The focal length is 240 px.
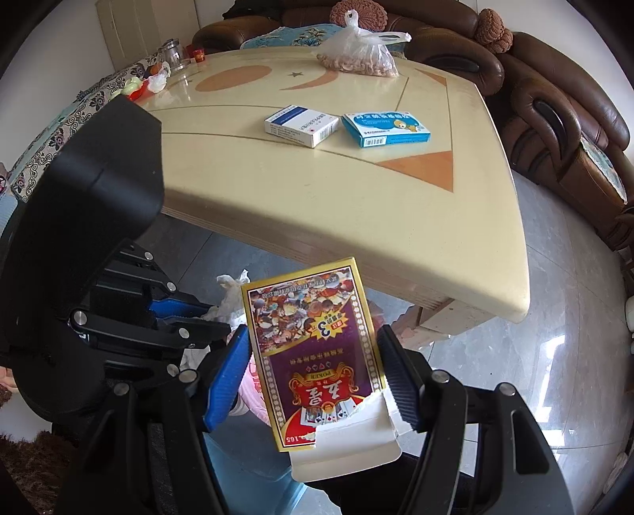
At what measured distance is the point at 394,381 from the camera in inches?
3.52

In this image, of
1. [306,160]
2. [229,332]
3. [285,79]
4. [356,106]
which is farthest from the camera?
[285,79]

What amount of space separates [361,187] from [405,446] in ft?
2.10

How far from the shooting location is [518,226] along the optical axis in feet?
0.74

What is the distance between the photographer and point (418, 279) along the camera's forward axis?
0.715 feet

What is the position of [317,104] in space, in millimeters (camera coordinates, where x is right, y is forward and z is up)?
(5, 349, 278)

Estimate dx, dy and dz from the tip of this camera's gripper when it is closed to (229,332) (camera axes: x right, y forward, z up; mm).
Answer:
(-62, 35, -11)

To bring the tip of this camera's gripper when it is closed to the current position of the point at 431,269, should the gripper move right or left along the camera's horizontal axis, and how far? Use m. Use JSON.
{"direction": "right", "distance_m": 0.108}

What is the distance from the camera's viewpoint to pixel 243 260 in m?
0.76

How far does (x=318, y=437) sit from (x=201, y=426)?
0.201 ft

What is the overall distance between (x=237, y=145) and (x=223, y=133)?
0.05m

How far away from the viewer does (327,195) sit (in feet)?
0.81

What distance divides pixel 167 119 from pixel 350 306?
1.759ft

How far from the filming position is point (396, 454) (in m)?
0.09

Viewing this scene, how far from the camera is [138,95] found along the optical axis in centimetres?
51.8

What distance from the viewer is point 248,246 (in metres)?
0.78

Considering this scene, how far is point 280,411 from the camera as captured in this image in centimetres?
9.9

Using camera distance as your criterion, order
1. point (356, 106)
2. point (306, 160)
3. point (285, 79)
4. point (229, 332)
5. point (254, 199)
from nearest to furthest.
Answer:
point (229, 332)
point (254, 199)
point (306, 160)
point (356, 106)
point (285, 79)

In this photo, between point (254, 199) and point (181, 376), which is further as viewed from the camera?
point (254, 199)

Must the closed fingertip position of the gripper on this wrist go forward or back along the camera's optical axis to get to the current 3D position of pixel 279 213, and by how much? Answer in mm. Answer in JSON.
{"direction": "forward", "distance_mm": 110}

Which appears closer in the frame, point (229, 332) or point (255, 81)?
point (229, 332)

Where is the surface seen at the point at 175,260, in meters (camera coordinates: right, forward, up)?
(-0.492, 0.764, 0.022)

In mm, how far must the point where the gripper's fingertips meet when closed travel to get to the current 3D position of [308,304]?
24

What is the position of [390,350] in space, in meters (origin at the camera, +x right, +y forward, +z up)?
(0.033, 0.096, -0.036)

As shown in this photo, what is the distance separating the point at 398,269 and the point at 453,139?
26.8cm

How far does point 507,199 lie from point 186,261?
87.7cm

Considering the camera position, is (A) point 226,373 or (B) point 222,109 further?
(B) point 222,109
